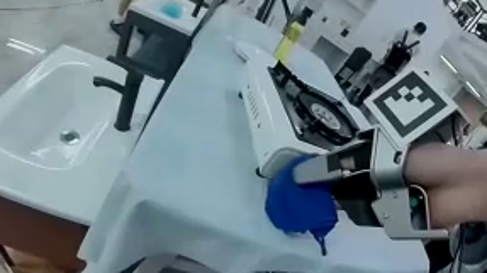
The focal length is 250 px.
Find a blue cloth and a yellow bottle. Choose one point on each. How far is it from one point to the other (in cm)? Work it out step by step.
Blue cloth: pixel (296, 207), depth: about 31.5 cm
Yellow bottle: pixel (296, 29), depth: about 75.9 cm
Difference across the image: about 45.4 cm
Depth difference = 75.9 - 31.5 = 44.4 cm
Total distance = sqrt(difference across the image^2 + depth difference^2) = sqrt(45.4^2 + 44.4^2) = 63.5 cm
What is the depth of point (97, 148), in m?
0.573
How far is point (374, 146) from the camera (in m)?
0.241
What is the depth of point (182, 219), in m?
0.276
